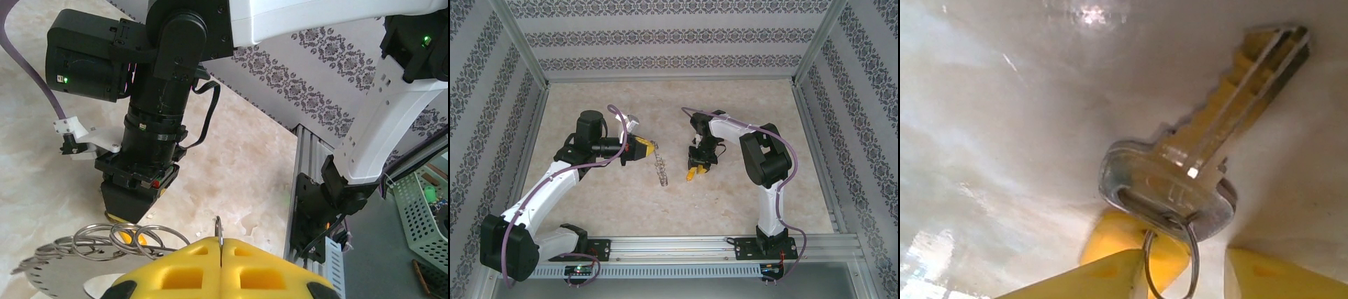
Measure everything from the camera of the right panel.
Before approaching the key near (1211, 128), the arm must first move 0.004 meters to the right and 0.041 meters up.
